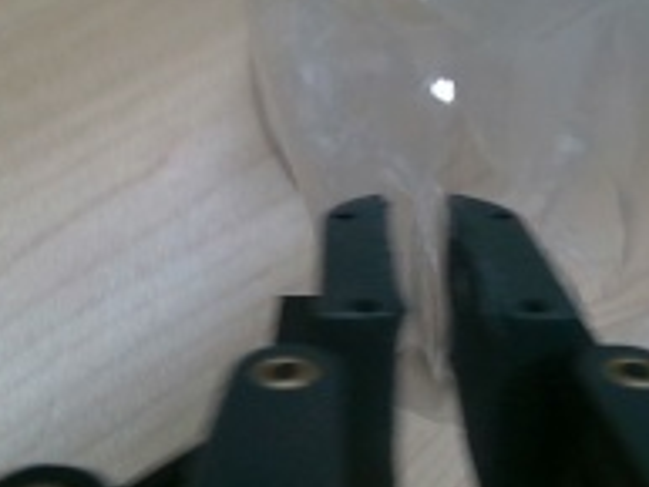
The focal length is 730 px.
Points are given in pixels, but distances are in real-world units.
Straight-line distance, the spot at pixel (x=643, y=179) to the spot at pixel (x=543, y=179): 0.03m.
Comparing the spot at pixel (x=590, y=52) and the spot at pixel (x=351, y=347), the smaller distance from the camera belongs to the spot at pixel (x=351, y=347).
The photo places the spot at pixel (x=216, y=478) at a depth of 0.06m.
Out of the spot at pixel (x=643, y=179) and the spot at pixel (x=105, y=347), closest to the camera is the spot at pixel (x=105, y=347).
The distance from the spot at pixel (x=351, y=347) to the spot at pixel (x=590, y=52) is 0.19m.
